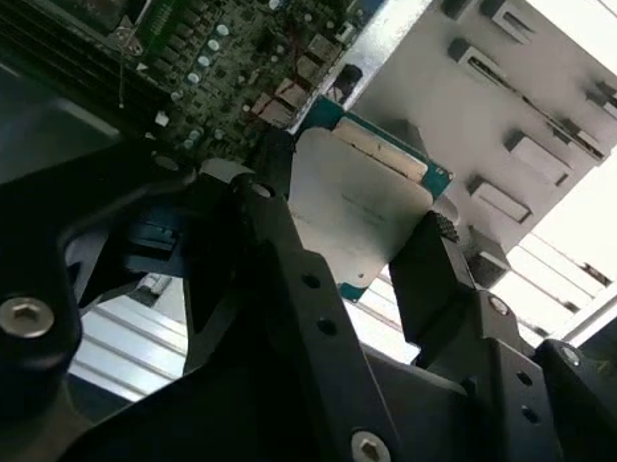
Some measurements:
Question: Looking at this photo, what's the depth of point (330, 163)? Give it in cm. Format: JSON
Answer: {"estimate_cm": 14.3}

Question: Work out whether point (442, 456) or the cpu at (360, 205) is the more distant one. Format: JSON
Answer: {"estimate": "cpu at (360, 205)"}

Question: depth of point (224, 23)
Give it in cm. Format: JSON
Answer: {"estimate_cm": 36.5}

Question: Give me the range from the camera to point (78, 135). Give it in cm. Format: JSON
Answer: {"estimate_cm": 37.9}

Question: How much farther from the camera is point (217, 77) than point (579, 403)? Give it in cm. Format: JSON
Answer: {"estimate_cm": 28.4}

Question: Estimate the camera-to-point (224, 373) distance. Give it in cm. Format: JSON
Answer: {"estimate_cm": 7.6}

